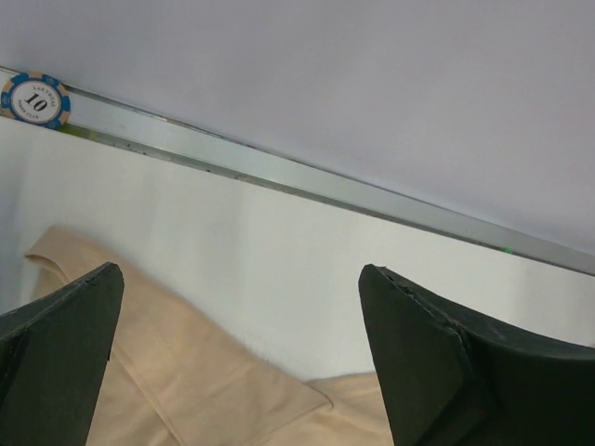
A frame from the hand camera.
measured fingertip distance to the tan cloth at (192,394) - 0.14 m
